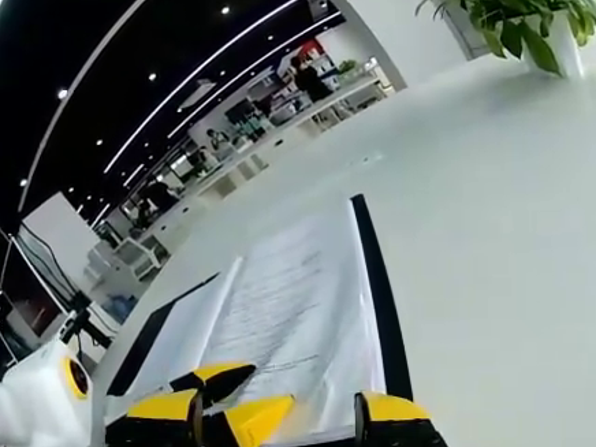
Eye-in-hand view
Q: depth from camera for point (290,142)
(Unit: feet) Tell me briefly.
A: The depth is 7.9 ft.
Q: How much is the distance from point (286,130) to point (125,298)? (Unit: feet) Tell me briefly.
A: It comes to 9.8 ft.
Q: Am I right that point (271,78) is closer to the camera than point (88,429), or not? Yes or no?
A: no
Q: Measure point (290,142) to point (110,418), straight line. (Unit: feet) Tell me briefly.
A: I'd say 7.9 ft.
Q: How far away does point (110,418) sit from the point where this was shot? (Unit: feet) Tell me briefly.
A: Approximately 0.4 ft.
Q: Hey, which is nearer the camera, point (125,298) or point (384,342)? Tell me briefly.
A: The closer one is point (384,342).
